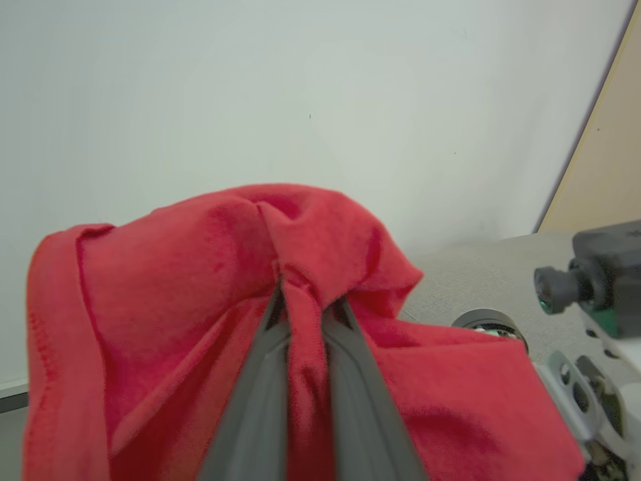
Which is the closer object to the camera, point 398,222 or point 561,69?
point 398,222

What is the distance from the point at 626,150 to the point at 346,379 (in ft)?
5.56

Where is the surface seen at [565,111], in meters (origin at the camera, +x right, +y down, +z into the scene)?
(1.001, -0.529, 1.375)

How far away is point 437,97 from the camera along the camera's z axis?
927 mm

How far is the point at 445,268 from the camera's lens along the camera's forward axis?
2.406 ft

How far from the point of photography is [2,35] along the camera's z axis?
0.40 m

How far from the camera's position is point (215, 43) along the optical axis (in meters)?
0.56

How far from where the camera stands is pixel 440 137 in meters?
1.00

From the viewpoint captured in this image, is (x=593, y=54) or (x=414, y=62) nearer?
(x=414, y=62)

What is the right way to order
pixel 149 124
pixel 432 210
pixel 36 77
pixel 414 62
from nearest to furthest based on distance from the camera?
pixel 36 77
pixel 149 124
pixel 414 62
pixel 432 210

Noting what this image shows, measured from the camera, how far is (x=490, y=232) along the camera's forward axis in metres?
1.45

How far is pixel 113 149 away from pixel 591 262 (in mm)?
625

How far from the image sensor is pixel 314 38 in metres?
0.66

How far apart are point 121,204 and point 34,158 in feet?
0.47

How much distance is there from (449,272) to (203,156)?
56.1 cm

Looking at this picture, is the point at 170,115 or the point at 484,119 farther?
the point at 484,119

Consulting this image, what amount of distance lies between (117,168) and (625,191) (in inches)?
66.49

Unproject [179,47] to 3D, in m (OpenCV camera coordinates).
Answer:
(-0.233, -0.321, 0.532)

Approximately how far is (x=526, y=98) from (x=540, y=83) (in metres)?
0.08

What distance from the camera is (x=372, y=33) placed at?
0.73 meters

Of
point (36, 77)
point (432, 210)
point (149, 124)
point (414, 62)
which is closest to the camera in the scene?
point (36, 77)

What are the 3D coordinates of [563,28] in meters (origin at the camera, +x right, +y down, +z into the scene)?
(0.816, -0.712, 1.119)

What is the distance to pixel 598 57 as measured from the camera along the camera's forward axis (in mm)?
1213
